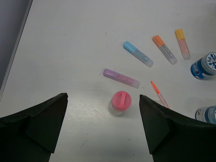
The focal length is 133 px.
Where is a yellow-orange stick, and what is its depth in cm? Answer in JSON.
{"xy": [182, 43], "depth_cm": 46.1}
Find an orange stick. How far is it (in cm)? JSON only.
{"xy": [164, 49], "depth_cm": 45.2}
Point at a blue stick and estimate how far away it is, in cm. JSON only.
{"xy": [138, 53], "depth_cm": 44.0}
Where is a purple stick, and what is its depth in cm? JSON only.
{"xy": [121, 77], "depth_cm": 41.3}
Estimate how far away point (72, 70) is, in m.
0.428
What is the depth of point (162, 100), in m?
0.404
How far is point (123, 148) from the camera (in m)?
0.365
